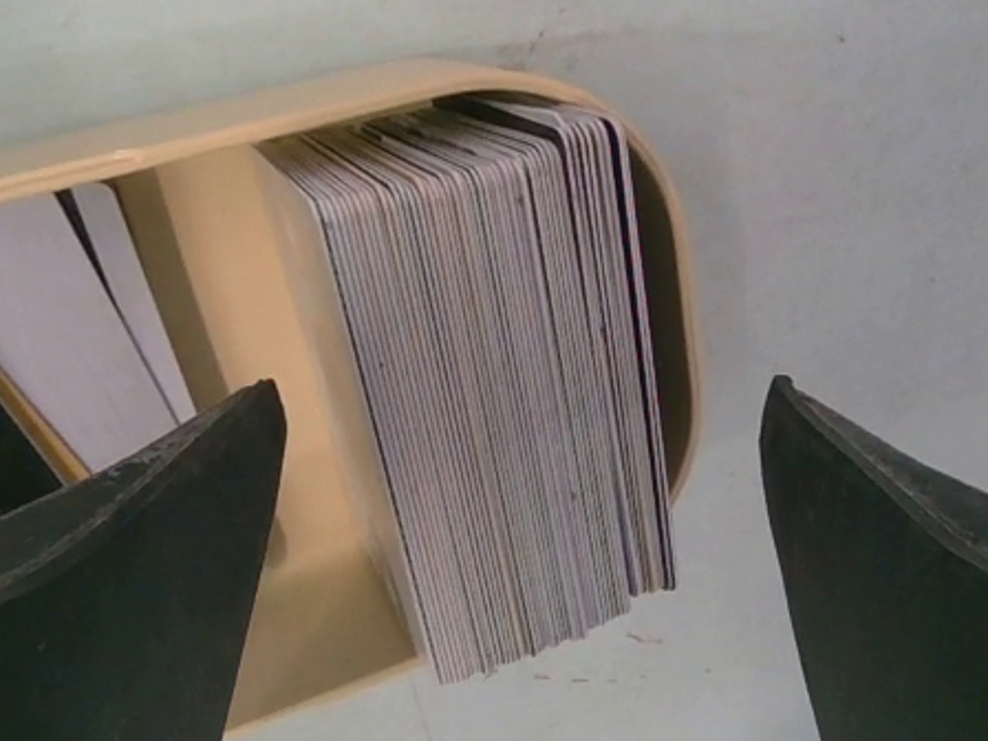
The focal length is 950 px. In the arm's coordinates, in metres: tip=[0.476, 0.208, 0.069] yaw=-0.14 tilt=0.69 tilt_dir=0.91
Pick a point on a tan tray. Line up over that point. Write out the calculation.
Tan tray: at (296, 653)
Where the gripper would land: (518, 403)
Error right in the image ≈ -0.034 m
Error up in the image ≈ -0.058 m
Image right, in the arm's axes = (cos(yaw), sin(yaw)) = (cos(-0.14), sin(-0.14)) = (0.990, -0.140)
Image up, in the arm's axes = (-sin(yaw), cos(yaw)) = (0.140, 0.990)
Move = error right × image right + error up × image up = -0.034 × (0.990, -0.140) + (-0.058) × (0.140, 0.990) = (-0.042, -0.053) m
Target = tip + move = (0.476, 0.208) + (-0.042, -0.053) = (0.434, 0.155) m
Distance to move = √((-0.042)² + (-0.053)²) = 0.068 m
Lined up before moving (within 0.02 m)? 0.068 ≥ 0.02, so no
